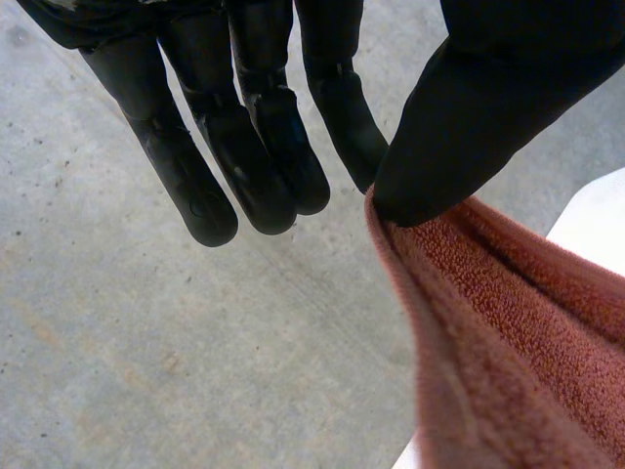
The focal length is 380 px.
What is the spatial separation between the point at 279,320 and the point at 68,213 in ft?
1.36

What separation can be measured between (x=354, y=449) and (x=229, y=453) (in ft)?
0.70

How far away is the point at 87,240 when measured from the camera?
65.7 cm

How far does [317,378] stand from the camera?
685 mm

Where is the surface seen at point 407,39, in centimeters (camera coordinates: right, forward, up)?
(22.7, 91.9, 47.9)

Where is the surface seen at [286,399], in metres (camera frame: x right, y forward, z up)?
(-0.047, 0.666, -0.281)

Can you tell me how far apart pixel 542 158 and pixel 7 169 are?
1121 millimetres

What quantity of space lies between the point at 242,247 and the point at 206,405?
276 mm

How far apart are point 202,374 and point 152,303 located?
0.488 feet

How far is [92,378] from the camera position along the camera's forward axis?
2.000 feet

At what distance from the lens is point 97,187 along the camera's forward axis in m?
0.68

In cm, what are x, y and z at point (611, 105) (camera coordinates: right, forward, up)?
(80.2, 102.2, 35.7)

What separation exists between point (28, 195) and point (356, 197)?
0.60m

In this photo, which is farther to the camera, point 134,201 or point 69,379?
point 134,201

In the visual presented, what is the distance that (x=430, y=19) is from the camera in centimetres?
95.0

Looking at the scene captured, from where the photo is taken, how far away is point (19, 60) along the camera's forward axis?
2.307 ft

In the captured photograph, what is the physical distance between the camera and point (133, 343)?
2.082 feet

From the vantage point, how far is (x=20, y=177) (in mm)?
659

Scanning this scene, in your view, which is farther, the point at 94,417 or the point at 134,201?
the point at 134,201

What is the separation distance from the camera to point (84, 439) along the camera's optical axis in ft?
1.93
